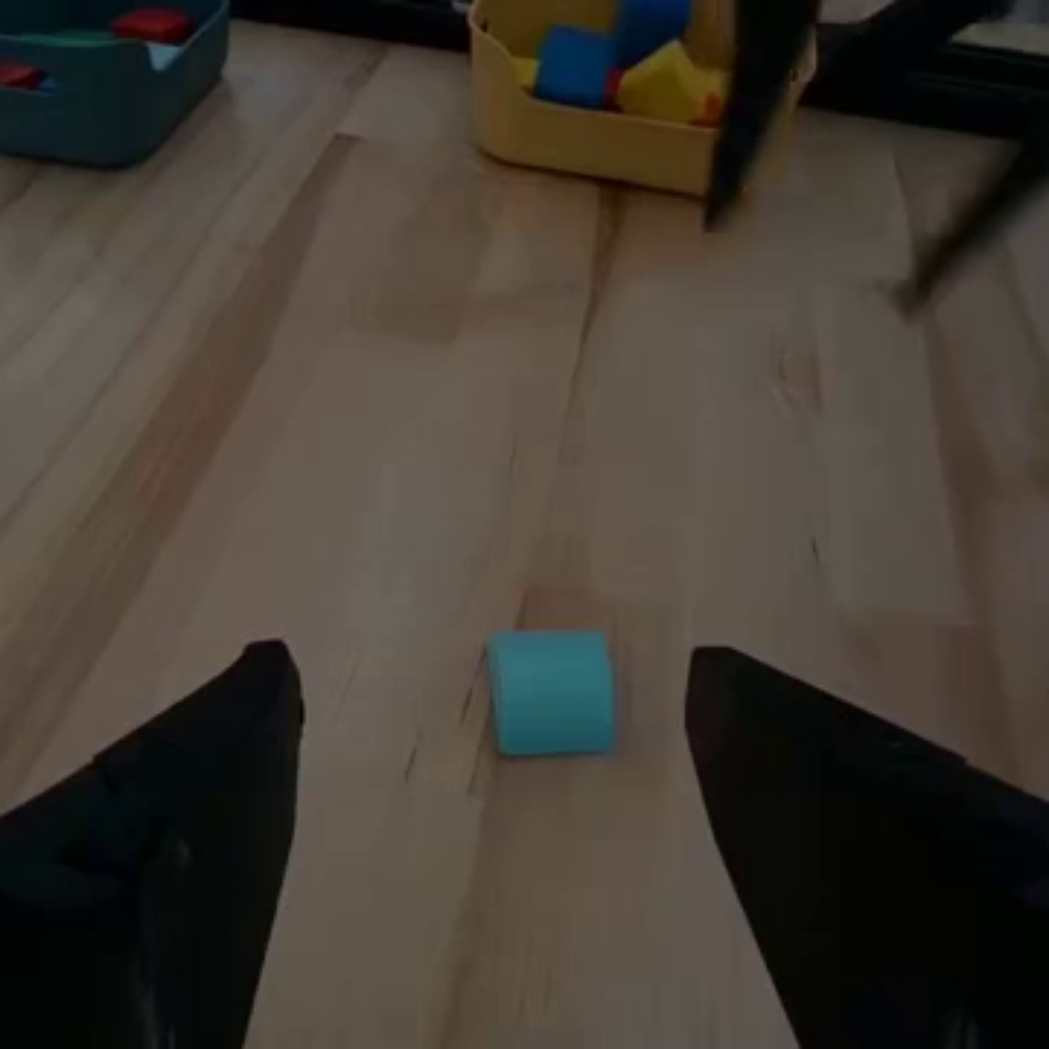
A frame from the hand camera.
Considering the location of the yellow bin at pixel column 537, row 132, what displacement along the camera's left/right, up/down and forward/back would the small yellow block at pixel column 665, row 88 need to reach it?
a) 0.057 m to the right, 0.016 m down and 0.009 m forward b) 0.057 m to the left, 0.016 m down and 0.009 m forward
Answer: b)
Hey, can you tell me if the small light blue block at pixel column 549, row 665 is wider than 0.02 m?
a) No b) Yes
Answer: b)
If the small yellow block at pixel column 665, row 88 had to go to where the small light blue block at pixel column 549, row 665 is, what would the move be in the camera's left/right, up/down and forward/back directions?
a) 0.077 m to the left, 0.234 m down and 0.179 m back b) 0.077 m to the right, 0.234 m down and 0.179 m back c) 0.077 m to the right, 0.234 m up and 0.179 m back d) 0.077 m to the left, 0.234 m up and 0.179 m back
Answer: a)
